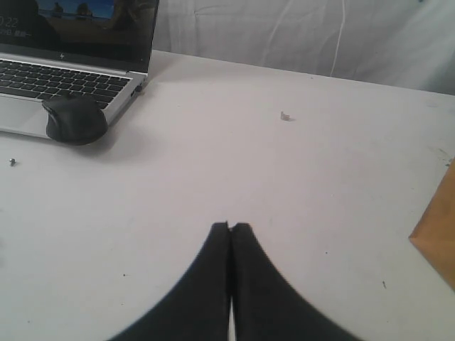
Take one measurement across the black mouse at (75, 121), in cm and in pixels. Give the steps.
Physical span ~ 5.9 cm
Edge pixels: (72, 96), (79, 144)
Apparent span = sqrt((79 - 72)**2 + (144 - 96)**2) = 49 px
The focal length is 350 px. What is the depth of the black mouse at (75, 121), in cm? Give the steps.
Depth = focal length * physical span / apparent span = 350 * 5.9 / 49 = 42.1 cm
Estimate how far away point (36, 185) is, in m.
0.374
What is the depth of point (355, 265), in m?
0.329
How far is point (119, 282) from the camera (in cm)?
29.2
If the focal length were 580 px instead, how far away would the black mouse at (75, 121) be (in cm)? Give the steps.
Depth = focal length * physical span / apparent span = 580 * 5.9 / 49 = 69.8 cm
